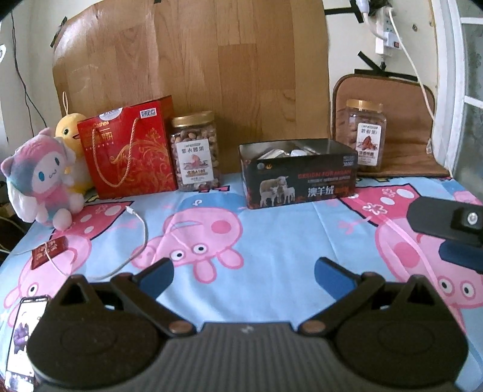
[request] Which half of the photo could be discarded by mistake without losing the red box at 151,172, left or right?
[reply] right
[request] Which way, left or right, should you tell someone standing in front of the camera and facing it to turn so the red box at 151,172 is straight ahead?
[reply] right
